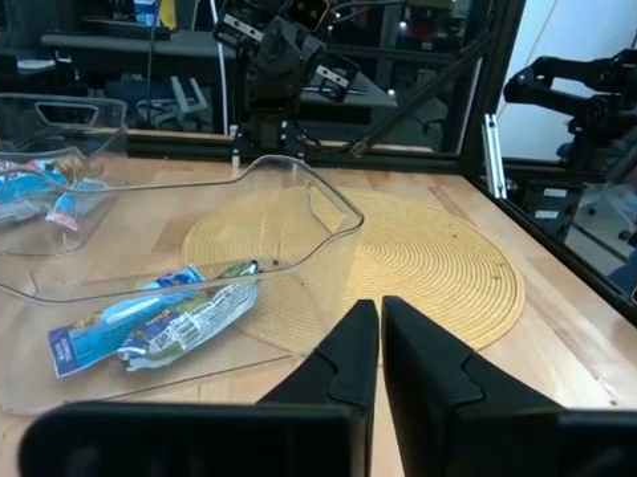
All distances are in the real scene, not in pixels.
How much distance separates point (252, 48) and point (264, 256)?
264 mm

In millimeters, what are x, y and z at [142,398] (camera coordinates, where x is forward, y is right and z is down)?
(285, -117, 106)

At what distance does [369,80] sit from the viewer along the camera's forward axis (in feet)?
4.21

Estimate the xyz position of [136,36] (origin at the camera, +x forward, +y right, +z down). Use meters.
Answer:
(1.062, -0.449, -0.498)

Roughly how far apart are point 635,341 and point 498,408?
0.44 meters

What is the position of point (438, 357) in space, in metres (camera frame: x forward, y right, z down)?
(0.072, 0.020, 0.020)

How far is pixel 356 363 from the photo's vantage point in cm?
6.9

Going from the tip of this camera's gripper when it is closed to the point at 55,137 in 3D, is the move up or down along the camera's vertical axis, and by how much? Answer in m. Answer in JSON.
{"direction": "up", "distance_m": 0.167}

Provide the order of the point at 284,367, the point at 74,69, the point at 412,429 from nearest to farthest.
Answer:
the point at 412,429 < the point at 284,367 < the point at 74,69

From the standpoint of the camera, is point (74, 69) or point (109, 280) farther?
point (74, 69)

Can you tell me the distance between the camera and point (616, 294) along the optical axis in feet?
1.48

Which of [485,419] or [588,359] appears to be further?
[588,359]

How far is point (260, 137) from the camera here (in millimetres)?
715

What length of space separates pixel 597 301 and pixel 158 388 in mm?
438

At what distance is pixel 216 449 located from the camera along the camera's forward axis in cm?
3.6

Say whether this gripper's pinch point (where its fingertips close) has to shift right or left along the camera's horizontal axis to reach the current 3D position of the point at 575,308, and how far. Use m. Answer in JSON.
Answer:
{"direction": "right", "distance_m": 0.251}

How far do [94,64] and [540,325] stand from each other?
3.482 ft

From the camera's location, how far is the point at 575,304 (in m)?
0.44

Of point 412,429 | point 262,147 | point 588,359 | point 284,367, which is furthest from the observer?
point 262,147

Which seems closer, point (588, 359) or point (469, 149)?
point (588, 359)

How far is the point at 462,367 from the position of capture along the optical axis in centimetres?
6.8

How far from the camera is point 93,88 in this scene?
106.0cm

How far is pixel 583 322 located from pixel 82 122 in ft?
2.23

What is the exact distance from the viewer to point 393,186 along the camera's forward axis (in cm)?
71.0

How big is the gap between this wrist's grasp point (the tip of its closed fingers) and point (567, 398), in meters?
0.29

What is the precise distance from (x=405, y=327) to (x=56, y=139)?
691 millimetres

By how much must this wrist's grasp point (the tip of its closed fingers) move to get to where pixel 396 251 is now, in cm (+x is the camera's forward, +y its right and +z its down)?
(39.3, 7.9, -0.5)
